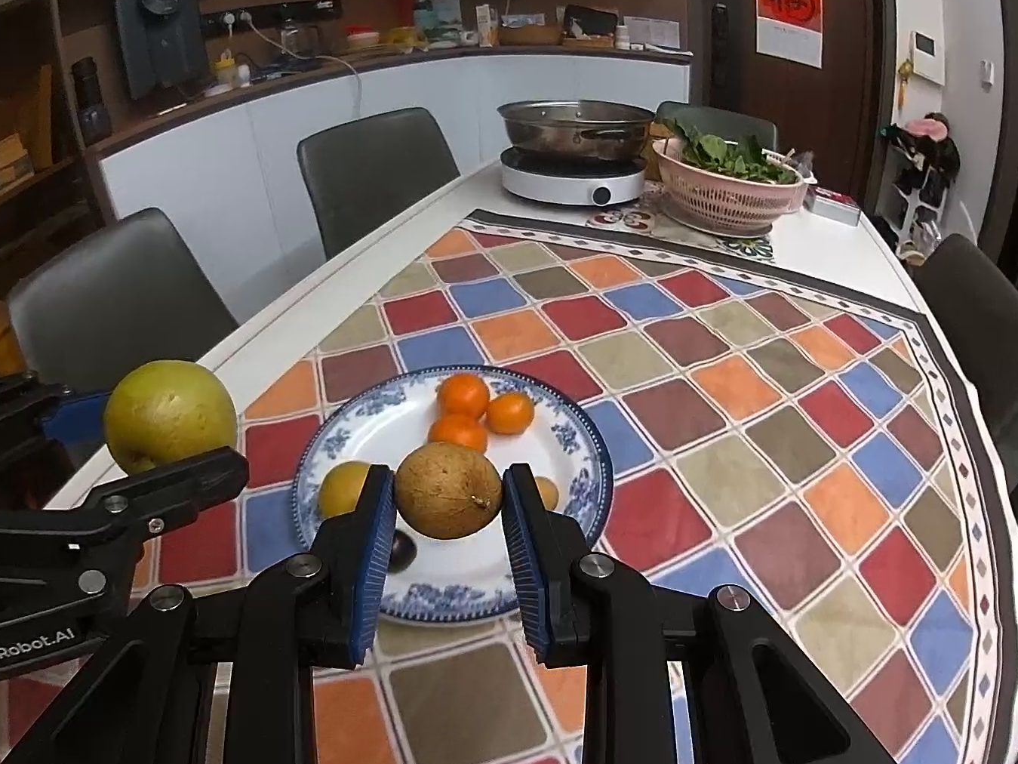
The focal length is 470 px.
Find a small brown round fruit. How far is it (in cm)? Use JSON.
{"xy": [447, 488], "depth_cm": 10.6}
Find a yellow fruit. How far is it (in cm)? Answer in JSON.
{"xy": [170, 411], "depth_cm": 12.5}
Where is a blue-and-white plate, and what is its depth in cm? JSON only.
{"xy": [456, 580], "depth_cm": 24.7}
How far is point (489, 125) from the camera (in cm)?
181.1
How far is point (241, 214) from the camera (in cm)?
98.8
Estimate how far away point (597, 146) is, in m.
0.604
